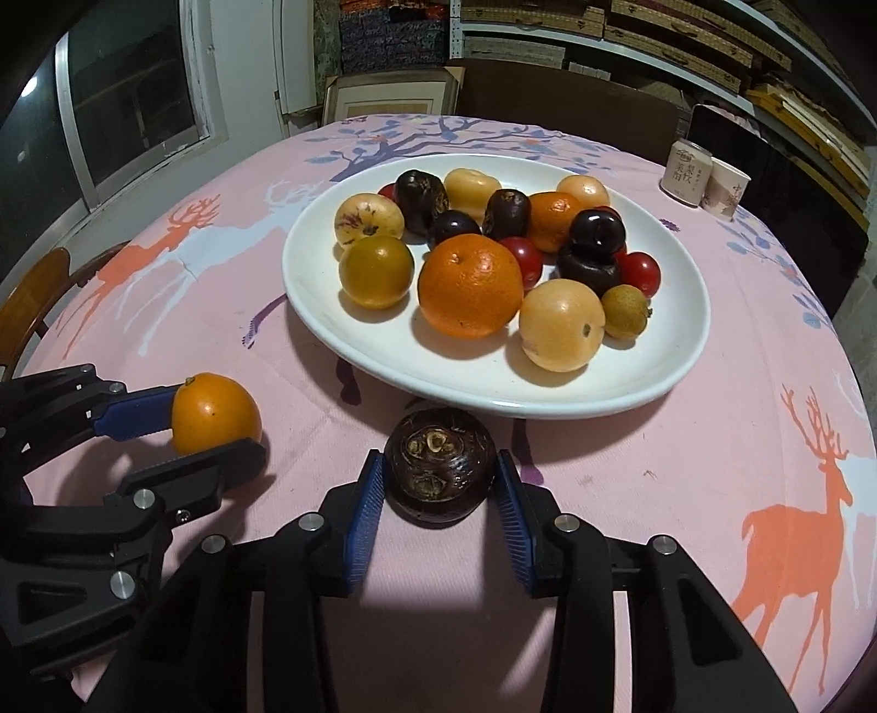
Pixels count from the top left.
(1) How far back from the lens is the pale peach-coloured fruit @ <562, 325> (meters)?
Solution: The camera is 0.128 m from the pale peach-coloured fruit @ <562, 325>.
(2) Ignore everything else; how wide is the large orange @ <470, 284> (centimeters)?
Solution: Probably around 4.5 cm.
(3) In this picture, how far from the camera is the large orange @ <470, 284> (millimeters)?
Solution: 131 mm, roughly.
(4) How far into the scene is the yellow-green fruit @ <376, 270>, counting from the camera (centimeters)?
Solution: It's about 14.7 cm away.
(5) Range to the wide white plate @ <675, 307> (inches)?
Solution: About 6.4 in.
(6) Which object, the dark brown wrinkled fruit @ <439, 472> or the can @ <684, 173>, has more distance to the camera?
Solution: Probably the can.
